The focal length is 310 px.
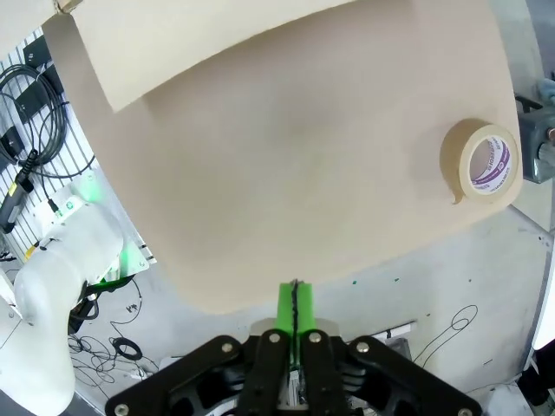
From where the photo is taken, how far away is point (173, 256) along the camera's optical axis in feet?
1.461

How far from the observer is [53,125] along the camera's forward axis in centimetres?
47.5

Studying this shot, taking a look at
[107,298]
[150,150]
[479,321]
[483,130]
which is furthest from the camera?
[479,321]

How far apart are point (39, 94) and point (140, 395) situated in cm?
63.2

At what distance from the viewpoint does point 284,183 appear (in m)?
0.400

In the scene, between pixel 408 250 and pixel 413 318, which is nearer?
pixel 408 250

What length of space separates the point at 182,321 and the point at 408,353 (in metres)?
1.434

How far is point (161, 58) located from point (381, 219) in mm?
343

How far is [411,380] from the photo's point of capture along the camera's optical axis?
84 millimetres

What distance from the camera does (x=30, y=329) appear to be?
11.82 inches

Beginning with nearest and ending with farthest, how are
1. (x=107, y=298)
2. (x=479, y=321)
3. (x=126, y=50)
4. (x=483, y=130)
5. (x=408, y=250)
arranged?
(x=126, y=50), (x=483, y=130), (x=408, y=250), (x=107, y=298), (x=479, y=321)

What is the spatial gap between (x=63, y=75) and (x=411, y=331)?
6.778 feet

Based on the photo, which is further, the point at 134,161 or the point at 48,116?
the point at 48,116

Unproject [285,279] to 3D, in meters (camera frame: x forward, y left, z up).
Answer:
(0.463, -0.011, -0.098)

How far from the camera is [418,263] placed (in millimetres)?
1540

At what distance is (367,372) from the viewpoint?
0.097 m

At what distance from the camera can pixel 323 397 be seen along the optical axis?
0.079 meters

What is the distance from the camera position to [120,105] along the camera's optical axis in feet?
0.825

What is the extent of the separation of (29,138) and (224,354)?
2.214ft

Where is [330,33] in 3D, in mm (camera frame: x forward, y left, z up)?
(320, -62, 215)

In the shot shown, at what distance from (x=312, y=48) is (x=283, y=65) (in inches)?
1.60

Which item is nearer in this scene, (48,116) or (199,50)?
(199,50)

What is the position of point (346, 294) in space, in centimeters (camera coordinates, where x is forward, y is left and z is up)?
(160.8, -36.7, -42.7)
